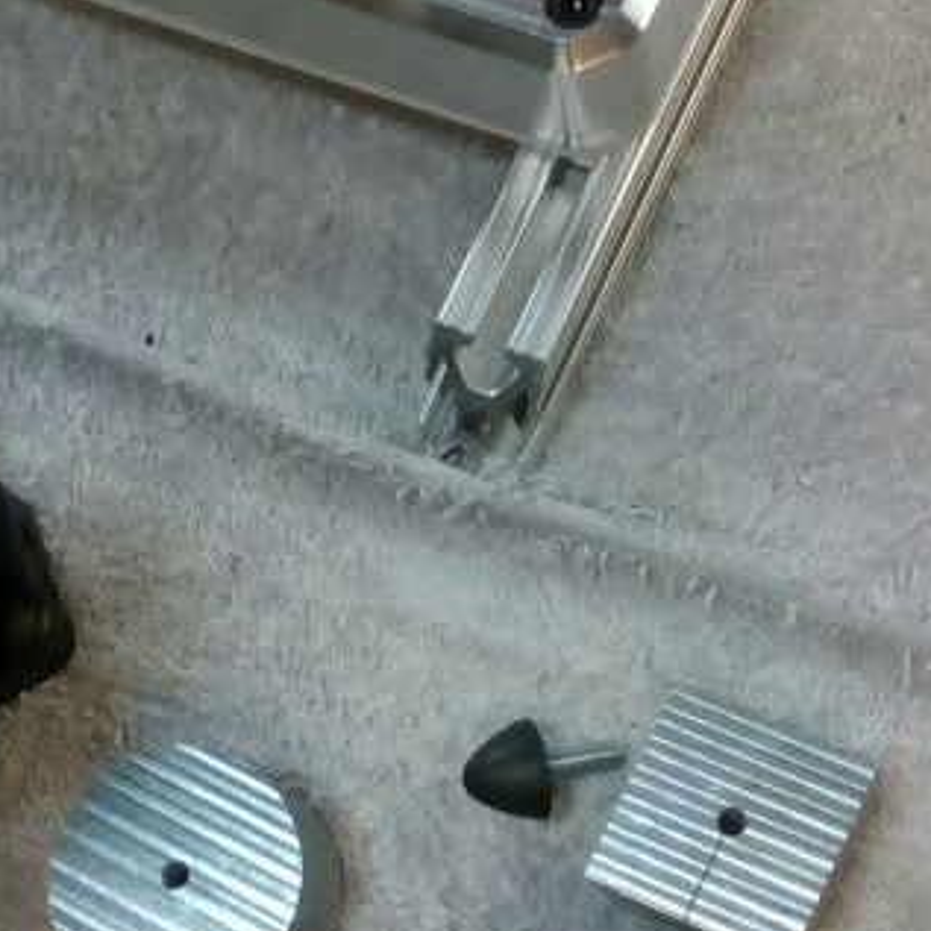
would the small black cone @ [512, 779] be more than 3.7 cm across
no
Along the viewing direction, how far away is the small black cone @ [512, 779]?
Around 33.9 cm.
